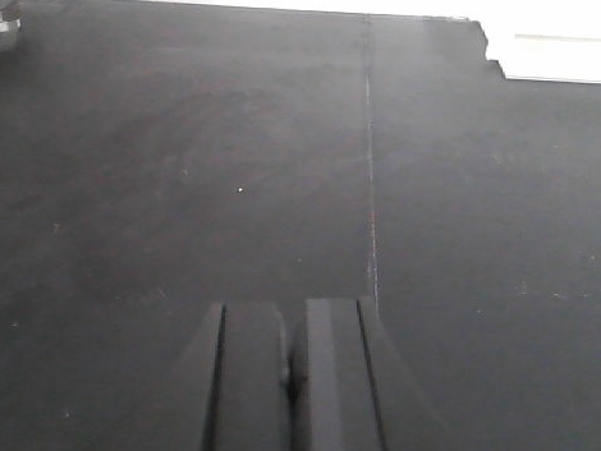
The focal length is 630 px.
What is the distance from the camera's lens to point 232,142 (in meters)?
0.50

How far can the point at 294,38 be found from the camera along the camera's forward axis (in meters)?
0.70

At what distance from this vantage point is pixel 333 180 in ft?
1.51

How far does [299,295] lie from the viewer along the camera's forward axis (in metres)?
0.36

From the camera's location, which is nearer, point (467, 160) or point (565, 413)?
point (565, 413)

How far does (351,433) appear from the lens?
8.0 centimetres

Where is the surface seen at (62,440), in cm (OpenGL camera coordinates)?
(-10.3, -9.2, -27.6)

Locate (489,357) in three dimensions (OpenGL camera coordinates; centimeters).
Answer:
(9.5, -6.6, -32.6)

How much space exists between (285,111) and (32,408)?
1.110 feet

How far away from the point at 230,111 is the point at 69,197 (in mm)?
173

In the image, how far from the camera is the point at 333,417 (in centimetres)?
8.3

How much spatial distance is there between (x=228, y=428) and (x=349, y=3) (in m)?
0.78

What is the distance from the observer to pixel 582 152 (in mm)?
508

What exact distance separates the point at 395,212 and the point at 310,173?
7.5cm

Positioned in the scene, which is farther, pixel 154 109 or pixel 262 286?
pixel 154 109

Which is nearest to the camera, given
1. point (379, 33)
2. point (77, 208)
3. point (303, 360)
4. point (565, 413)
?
point (303, 360)

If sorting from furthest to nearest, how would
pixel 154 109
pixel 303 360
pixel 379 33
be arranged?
pixel 379 33
pixel 154 109
pixel 303 360

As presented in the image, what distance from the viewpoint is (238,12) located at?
77.8 cm

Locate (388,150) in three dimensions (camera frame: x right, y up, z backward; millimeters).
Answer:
(70, 60, -501)

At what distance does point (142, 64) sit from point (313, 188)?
0.934 feet

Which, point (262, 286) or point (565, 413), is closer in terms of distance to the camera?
point (565, 413)

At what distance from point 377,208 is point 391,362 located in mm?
341

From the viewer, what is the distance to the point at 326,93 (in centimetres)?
58.6
